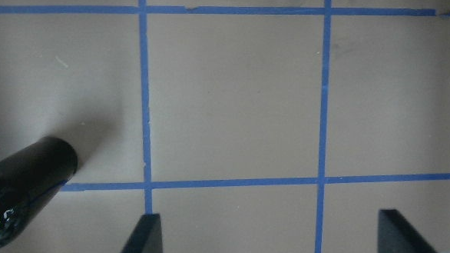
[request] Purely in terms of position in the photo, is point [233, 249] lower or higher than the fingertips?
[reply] lower
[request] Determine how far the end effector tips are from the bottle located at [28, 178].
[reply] 30.7 cm
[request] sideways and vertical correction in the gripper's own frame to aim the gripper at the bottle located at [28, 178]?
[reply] left: 22.9 cm, down: 5.2 cm
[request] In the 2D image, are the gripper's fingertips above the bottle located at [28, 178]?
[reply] no
